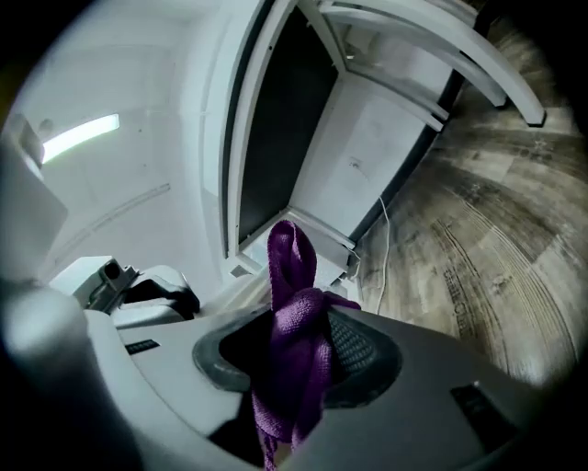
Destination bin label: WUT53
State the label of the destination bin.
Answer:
The destination bin label is WUT53.
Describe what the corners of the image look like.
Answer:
The corners are dark and blacked out.
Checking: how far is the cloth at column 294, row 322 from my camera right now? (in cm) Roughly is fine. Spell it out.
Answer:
Eight centimetres
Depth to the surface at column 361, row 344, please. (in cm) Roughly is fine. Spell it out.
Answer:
Six centimetres
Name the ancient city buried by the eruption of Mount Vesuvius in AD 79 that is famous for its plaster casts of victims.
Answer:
Pompeii
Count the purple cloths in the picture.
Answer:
There is one purple cloth.
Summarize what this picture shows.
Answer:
A gripper holds a bunched purple cloth in a tilted, wide-angle view of a room with white walls and a wood-look floor.
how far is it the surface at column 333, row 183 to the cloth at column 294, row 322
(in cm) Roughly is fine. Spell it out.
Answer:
One hundred eleven centimetres
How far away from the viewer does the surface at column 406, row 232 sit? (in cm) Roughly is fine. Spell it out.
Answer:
Fifty-five centimetres
